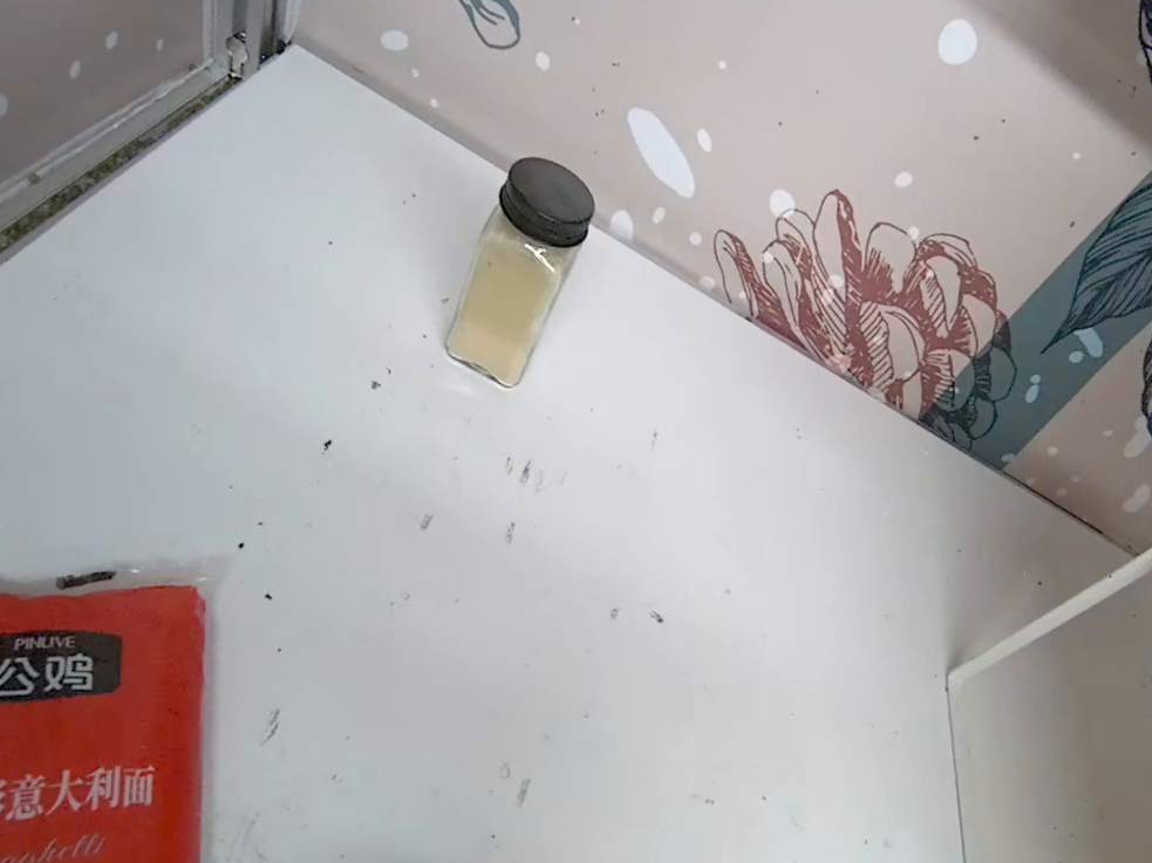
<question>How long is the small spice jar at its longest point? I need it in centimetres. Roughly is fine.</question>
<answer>11 cm</answer>
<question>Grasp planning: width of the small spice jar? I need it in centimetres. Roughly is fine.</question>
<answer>4 cm</answer>
